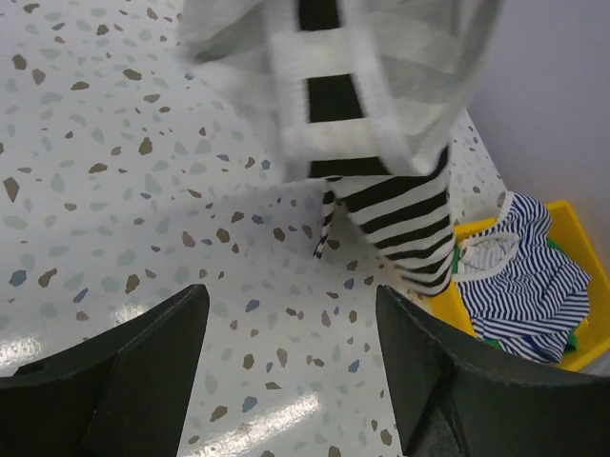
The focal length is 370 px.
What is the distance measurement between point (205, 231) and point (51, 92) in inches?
8.98

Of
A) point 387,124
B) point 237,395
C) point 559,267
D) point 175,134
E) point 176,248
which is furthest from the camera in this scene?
point 559,267

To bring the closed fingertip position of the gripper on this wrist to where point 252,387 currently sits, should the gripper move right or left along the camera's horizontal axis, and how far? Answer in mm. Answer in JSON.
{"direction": "left", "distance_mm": 55}

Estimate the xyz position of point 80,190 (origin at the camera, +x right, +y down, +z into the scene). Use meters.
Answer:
(-0.242, -0.043, 0.387)

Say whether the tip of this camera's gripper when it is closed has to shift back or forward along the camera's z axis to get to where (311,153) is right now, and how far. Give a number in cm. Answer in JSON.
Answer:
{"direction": "forward", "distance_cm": 5.1}

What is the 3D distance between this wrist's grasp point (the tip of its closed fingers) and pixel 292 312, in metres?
0.303

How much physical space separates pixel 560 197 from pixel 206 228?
2.121 feet

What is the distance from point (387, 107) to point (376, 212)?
149 mm

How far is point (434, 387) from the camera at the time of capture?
82mm

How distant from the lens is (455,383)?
0.234 ft

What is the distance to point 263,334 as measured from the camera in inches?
16.47

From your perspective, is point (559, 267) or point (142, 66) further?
point (559, 267)

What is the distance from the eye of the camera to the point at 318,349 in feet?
1.443

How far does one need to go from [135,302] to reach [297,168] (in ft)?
0.855

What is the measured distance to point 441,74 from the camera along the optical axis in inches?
7.88

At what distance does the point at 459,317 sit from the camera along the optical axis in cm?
47.6

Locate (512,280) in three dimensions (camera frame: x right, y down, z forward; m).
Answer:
(0.321, 0.078, 0.589)

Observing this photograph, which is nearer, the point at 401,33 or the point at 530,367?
the point at 530,367

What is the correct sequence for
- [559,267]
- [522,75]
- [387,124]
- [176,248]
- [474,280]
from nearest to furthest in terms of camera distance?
[387,124] → [176,248] → [474,280] → [559,267] → [522,75]

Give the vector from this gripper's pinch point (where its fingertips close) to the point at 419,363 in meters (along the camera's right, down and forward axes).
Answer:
(0.035, 0.009, -0.056)

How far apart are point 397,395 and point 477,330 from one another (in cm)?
48.0

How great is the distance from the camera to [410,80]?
0.657 ft

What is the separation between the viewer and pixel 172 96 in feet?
1.551

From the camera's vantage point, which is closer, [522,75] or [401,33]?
[401,33]

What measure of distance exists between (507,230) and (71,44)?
0.655m

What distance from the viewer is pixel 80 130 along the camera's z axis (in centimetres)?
40.8

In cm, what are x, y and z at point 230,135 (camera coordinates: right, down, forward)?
(-10.7, -12.7, 48.9)
